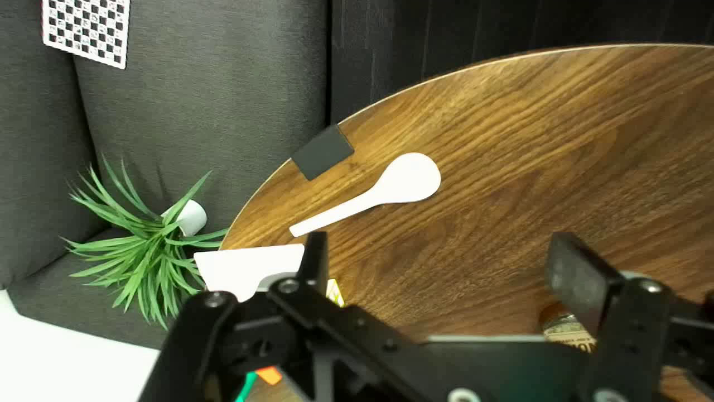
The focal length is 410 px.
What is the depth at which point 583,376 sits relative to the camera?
7.5 cm

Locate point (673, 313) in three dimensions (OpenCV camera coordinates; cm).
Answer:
(8.1, 2.9, 10.7)

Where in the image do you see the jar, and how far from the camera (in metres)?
(570, 332), 0.302 metres

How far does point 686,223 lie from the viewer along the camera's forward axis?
11.15 inches

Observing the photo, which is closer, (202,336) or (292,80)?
(202,336)

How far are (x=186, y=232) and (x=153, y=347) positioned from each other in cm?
50.5

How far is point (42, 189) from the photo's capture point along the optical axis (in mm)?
1145

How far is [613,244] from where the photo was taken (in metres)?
0.30

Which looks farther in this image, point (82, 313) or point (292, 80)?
point (82, 313)

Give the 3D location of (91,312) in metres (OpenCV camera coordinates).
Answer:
(-0.871, 0.356, 1.327)

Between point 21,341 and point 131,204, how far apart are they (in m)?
0.68

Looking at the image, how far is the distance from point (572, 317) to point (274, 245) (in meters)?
0.26

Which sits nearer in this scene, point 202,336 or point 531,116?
point 202,336

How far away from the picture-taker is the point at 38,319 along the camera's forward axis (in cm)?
142.3

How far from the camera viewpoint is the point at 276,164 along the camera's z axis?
43.24 inches

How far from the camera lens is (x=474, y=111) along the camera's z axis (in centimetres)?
28.9

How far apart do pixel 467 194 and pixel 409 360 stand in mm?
250

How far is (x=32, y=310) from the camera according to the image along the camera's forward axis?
140.7 cm
